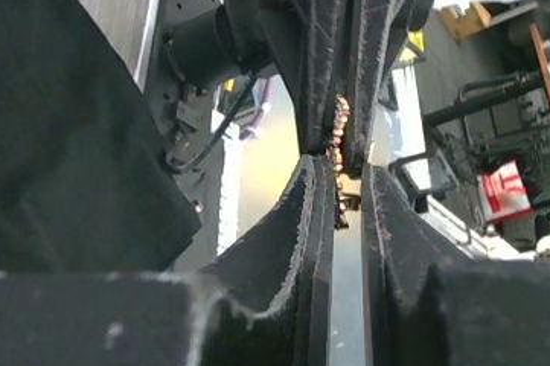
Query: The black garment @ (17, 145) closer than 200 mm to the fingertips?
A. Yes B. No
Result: B. No
